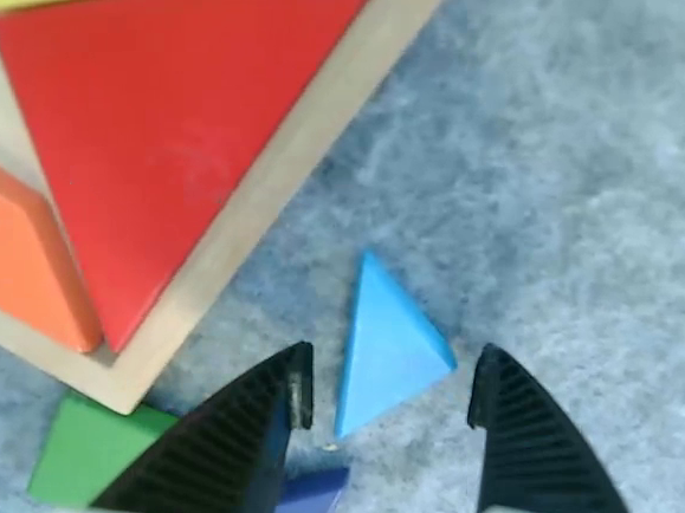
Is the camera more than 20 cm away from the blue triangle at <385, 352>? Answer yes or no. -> No.
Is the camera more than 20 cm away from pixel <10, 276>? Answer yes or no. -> No.
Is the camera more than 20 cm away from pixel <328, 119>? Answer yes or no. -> No.
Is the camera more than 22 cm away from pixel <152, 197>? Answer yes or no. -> No.
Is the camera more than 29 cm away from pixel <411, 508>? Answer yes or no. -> No.
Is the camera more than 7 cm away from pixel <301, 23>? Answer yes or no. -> Yes.
